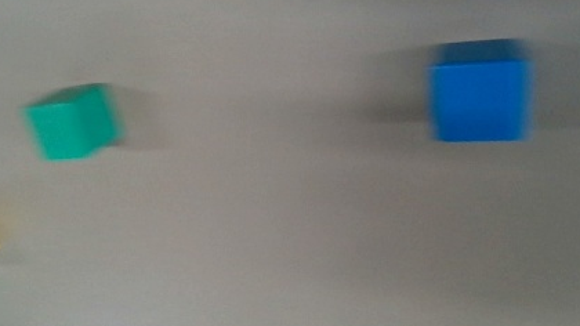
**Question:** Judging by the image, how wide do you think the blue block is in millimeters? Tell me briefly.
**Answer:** 56 mm, roughly.

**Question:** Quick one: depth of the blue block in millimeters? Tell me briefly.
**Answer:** Estimated at 307 mm.

